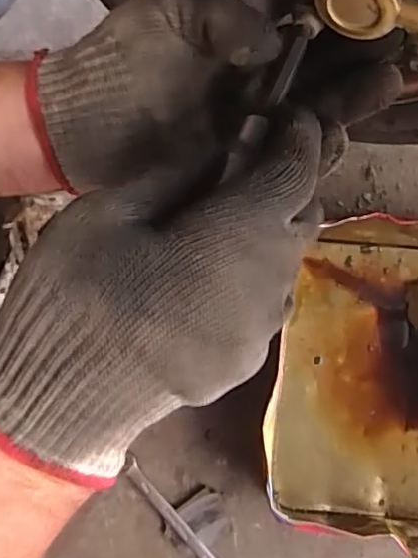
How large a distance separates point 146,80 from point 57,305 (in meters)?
0.118

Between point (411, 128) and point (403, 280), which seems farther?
point (403, 280)

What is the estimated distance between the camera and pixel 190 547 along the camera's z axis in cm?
44.8

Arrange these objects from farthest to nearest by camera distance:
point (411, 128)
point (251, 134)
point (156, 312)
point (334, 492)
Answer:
point (334, 492) > point (411, 128) > point (251, 134) > point (156, 312)

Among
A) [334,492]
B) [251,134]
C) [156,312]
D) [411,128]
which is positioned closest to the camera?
[156,312]

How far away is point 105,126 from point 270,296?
115 mm

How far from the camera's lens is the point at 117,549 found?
46.5 centimetres

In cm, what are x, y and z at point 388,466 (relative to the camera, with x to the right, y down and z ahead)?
(14.2, 14.5, 44.1)

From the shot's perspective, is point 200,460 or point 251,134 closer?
point 251,134

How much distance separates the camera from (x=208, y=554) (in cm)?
44.7

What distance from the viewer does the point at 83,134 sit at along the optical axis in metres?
0.263

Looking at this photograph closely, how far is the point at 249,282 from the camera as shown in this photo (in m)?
0.198

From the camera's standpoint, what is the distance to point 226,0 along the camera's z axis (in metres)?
0.242

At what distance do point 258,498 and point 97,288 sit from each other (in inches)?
12.49

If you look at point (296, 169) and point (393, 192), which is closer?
point (296, 169)

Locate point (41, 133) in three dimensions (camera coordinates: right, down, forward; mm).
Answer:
(-74, -68, 266)

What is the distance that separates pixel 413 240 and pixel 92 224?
317mm

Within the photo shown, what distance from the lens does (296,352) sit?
0.449m

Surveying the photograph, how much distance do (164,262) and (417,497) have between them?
13.76 inches

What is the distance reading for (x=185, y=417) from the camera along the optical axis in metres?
0.463

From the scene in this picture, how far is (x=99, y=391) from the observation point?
0.201 meters

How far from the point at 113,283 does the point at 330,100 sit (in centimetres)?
13.1

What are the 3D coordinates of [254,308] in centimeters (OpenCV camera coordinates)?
(1.7, 1.0, 20.2)
